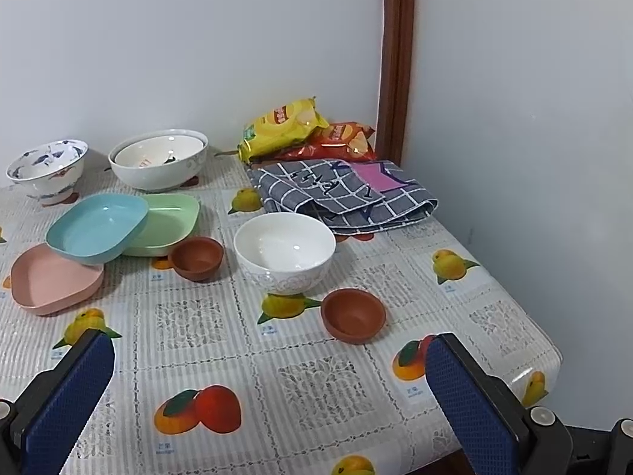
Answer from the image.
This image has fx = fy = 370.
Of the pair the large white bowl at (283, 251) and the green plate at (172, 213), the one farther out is the green plate.
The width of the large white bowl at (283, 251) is 11.6 cm.
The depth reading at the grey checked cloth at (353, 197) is 58.3 cm.
